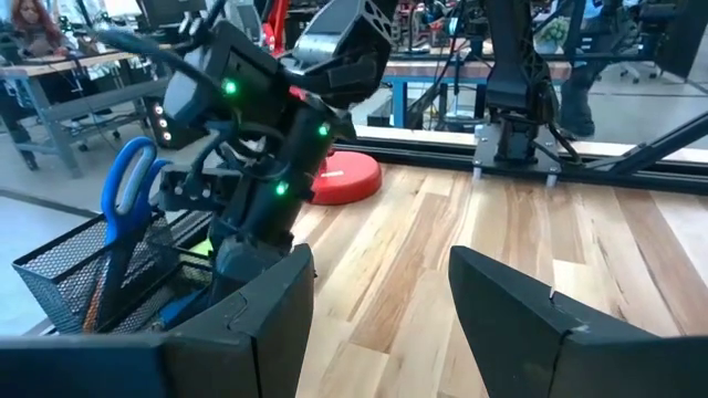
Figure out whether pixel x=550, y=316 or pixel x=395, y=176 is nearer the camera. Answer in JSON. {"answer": "pixel x=550, y=316"}
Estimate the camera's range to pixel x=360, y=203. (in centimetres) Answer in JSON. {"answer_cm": 52.6}
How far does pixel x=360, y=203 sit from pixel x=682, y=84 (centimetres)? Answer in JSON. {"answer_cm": 479.9}
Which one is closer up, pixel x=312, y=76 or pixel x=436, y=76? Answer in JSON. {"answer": "pixel x=312, y=76"}
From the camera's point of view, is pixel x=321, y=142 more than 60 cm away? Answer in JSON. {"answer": false}
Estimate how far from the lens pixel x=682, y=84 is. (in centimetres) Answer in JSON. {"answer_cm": 369.7}
